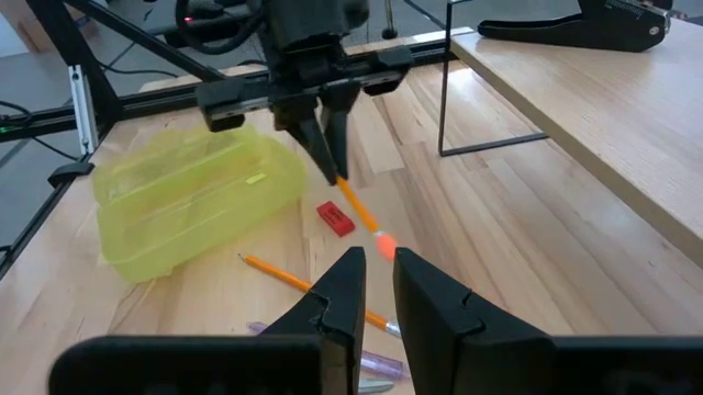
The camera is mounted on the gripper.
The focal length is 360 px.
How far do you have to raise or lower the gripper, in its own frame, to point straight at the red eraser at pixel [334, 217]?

down 9.9 centimeters

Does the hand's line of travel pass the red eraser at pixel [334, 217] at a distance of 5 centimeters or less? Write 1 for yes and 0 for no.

0

